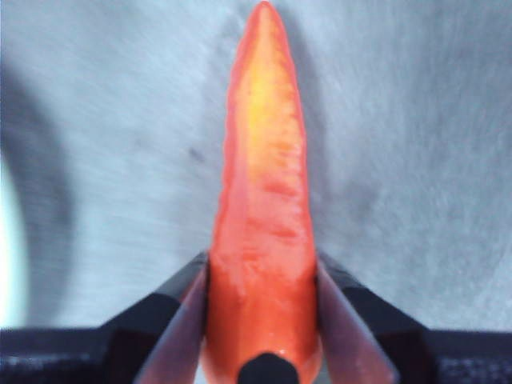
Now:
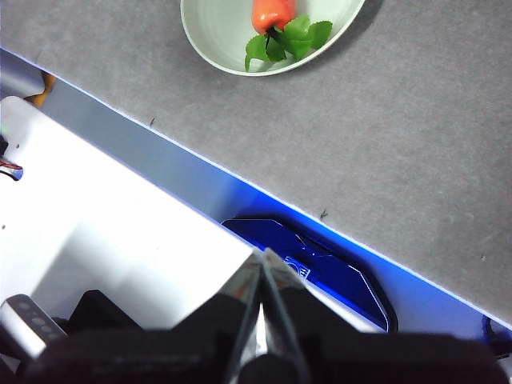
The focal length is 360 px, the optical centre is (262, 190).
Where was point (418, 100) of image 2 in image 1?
out of view
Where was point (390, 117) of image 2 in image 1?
out of view
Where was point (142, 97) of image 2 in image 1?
out of view
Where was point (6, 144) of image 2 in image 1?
out of view
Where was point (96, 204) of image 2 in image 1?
out of view
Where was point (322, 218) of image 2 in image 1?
out of view
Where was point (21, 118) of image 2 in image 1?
out of view
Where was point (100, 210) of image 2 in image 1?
out of view
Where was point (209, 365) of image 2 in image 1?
on the gripper
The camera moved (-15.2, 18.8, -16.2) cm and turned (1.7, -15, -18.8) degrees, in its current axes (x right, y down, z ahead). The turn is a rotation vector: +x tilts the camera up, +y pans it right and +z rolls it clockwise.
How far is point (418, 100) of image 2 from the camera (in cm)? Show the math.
Match in image 1: out of view, so can't triangulate
Depth ≈ 31.7 cm
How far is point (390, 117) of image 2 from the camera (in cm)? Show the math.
Match in image 1: out of view, so can't triangulate
Depth ≈ 32.2 cm
